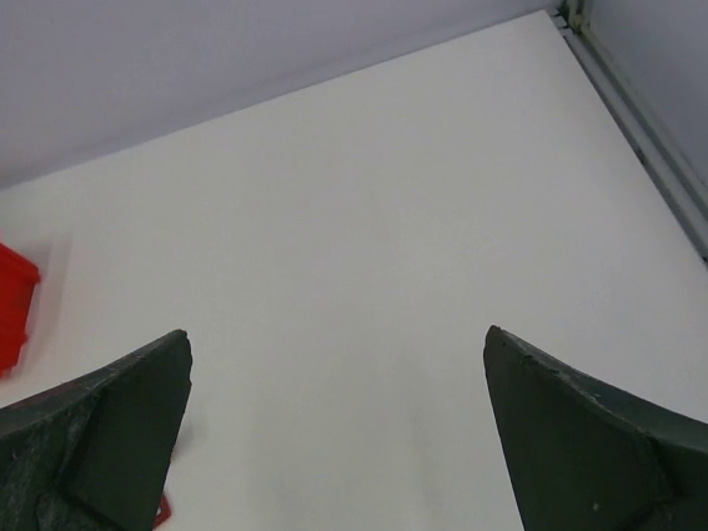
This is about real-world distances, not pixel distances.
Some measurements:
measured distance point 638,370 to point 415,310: 19.4 cm.
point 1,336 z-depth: 55.9 cm.
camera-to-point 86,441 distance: 8.6 cm.
